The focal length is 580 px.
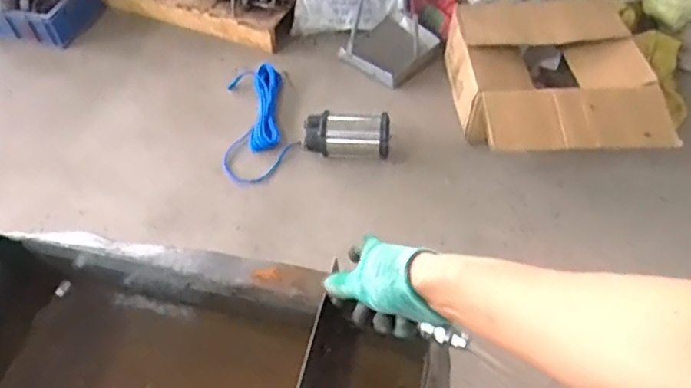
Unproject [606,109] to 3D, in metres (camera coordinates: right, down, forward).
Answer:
(0.708, -0.230, 1.584)

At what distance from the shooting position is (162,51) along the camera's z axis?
6.694 feet

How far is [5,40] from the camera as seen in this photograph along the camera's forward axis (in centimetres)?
197.1

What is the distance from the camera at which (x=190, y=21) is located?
79.48 inches

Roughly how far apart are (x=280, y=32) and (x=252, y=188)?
0.69m

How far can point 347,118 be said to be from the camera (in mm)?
1703

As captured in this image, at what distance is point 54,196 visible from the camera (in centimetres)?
164.7

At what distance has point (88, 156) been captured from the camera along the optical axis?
1.72 m

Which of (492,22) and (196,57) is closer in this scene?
(492,22)

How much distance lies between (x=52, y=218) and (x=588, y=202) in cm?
143.6

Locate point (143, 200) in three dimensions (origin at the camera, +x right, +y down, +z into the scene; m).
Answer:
(-0.555, 0.018, 1.600)

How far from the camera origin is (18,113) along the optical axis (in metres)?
1.84

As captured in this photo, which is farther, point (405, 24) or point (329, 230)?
point (405, 24)

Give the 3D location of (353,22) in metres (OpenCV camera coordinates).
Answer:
(0.028, -0.602, 2.046)

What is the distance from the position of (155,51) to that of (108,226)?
2.548 ft

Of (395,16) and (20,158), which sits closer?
(20,158)

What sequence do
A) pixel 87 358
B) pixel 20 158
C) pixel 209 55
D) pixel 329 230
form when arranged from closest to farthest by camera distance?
1. pixel 87 358
2. pixel 329 230
3. pixel 20 158
4. pixel 209 55

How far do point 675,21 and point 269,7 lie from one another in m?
1.34

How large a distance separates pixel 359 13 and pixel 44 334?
1562 mm

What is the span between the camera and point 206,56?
201.1 cm

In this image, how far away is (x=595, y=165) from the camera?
63.61 inches

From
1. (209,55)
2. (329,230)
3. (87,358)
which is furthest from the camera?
(209,55)

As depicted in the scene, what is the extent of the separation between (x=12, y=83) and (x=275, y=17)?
889 millimetres
